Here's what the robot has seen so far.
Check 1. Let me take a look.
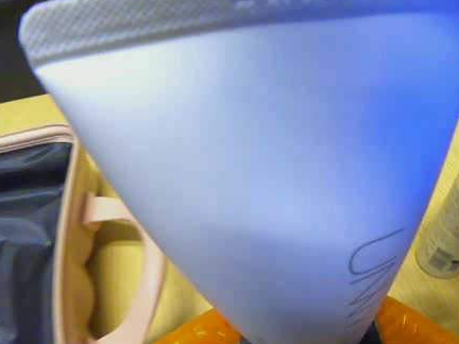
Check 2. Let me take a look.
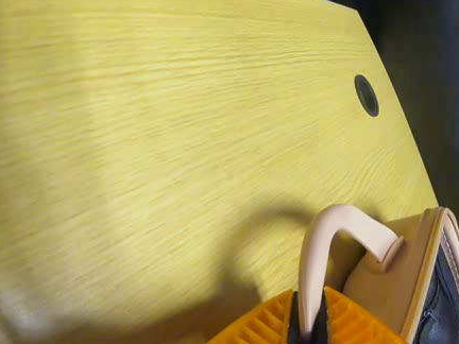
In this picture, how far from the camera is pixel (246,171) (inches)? I'd estimate 7.5 inches.
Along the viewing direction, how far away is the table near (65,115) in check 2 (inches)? Looks like 5.0 inches.
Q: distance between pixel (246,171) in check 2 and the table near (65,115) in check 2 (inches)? It's about 4.1 inches.
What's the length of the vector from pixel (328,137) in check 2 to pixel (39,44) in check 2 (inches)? ~8.8 inches
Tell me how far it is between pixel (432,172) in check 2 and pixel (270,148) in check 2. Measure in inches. I get 14.4 inches.
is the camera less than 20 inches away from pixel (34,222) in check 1 yep
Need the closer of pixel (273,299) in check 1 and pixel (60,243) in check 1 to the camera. Pixel (273,299) in check 1, I think.
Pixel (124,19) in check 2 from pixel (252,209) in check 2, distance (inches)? Approximately 5.3 inches.
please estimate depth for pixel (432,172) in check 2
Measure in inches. Somewhere near 17.6 inches.
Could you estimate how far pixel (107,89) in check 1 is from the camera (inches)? The camera is 1.6 inches from pixel (107,89) in check 1.
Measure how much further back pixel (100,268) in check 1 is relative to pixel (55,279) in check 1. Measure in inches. It's 3.3 inches farther away.
